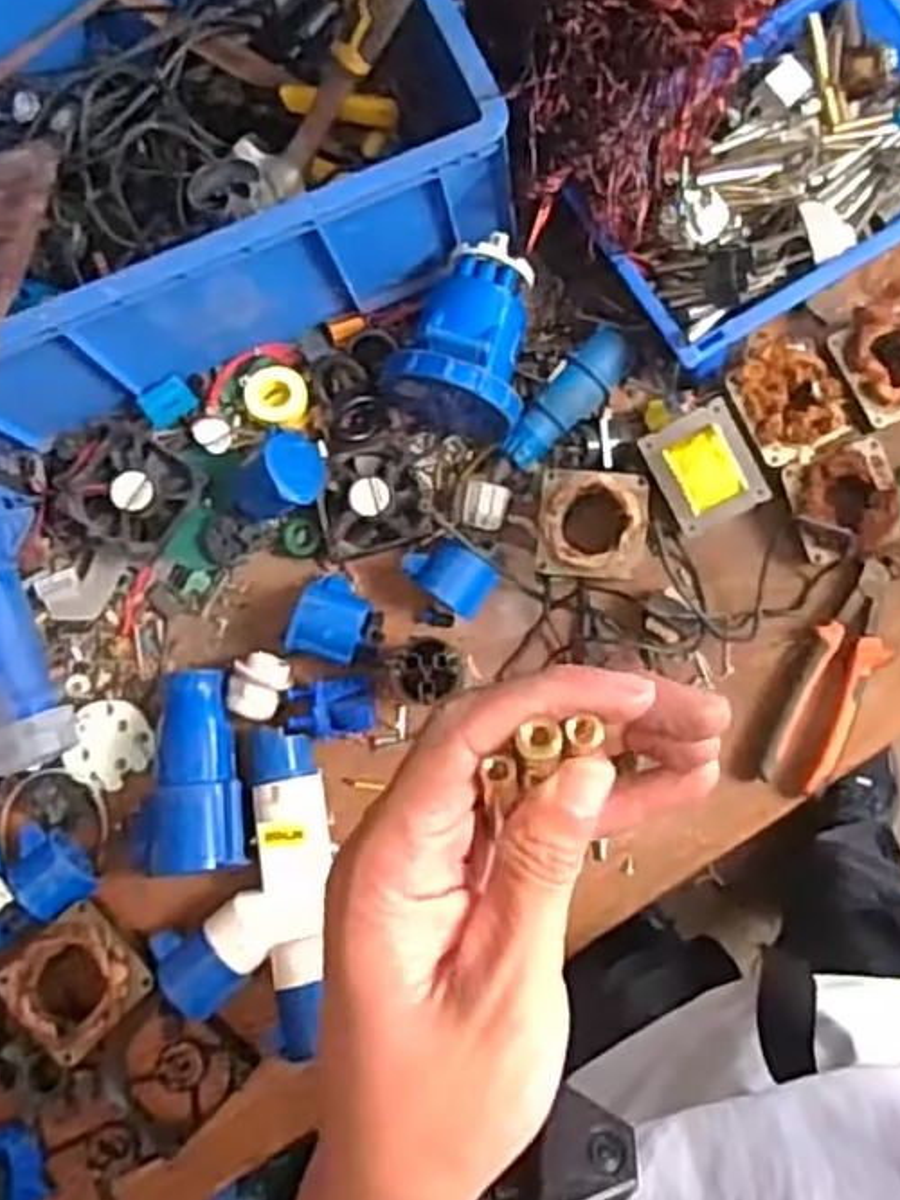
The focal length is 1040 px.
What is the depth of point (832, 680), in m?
0.789
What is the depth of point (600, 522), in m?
0.770
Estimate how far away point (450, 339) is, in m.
0.754
